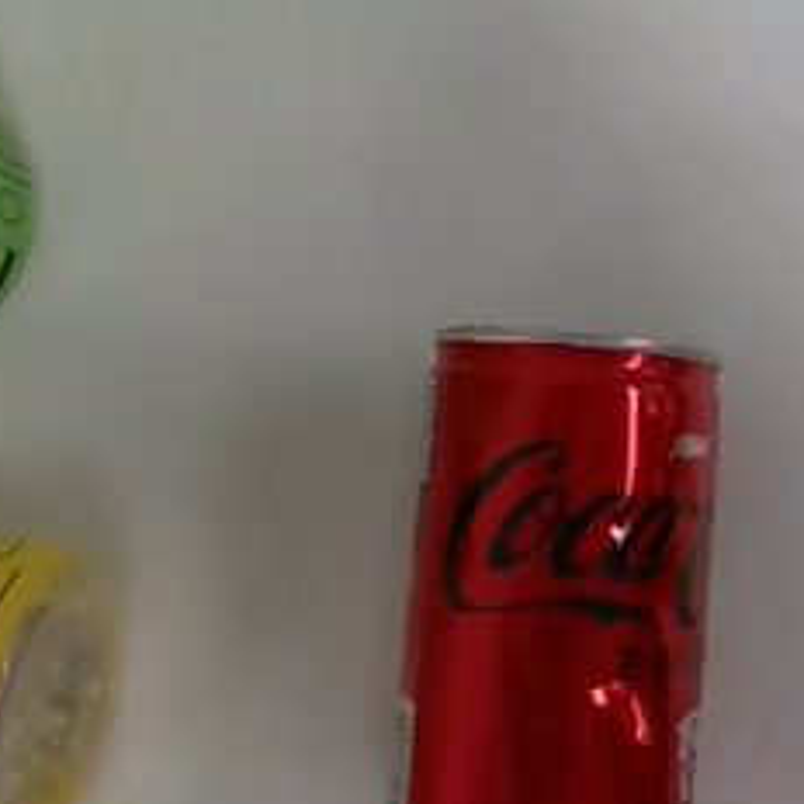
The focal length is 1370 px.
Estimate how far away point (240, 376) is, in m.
0.29
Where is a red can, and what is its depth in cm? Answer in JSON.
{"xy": [563, 535], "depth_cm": 21.9}
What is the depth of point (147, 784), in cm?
28.1
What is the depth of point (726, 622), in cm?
26.3
